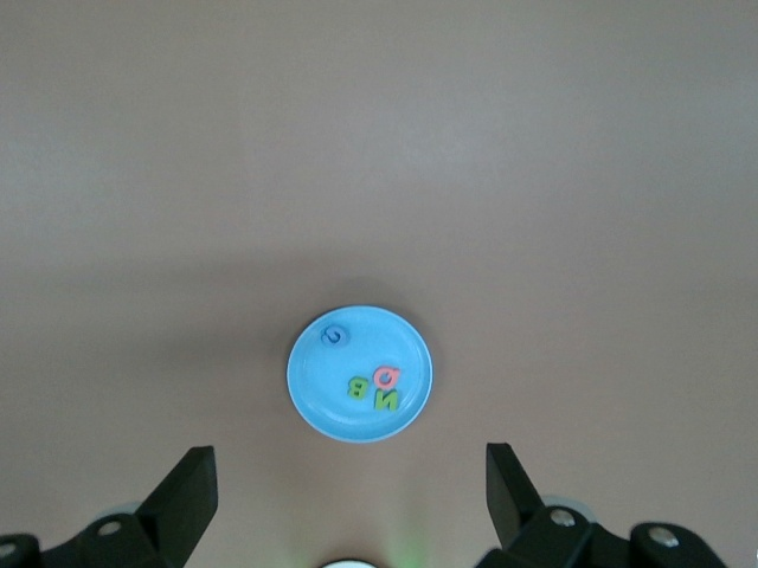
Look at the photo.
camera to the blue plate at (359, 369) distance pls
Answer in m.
0.645 metres

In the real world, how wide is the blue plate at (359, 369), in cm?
19.6 centimetres

